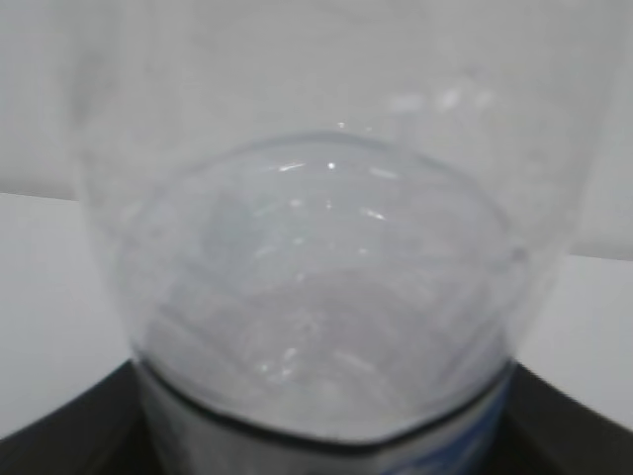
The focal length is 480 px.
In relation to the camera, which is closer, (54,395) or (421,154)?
(54,395)

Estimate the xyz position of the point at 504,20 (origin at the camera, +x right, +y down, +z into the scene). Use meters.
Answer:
(0.115, -0.123, 0.302)

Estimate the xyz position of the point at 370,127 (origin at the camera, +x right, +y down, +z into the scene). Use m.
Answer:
(0.037, -0.066, 0.346)

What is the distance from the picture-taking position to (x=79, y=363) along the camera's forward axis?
0.272 metres

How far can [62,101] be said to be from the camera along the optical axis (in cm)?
37.9

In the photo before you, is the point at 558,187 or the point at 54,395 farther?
the point at 558,187

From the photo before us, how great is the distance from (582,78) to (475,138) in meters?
0.075

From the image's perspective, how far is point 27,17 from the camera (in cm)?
34.4

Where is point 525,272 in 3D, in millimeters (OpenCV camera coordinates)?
(141, 36, 332)

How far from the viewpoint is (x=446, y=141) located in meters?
0.362

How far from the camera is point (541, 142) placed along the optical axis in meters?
0.347

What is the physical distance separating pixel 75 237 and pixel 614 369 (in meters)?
0.371

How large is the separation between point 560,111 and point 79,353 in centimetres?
33.7

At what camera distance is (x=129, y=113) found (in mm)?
362

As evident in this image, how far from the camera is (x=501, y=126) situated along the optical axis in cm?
34.7

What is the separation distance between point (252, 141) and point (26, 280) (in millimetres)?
181

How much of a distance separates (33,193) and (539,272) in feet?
1.383

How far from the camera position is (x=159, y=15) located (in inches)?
13.02

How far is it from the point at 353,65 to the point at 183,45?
0.121 meters

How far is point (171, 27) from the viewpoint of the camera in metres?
0.336

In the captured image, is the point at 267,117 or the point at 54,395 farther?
the point at 267,117
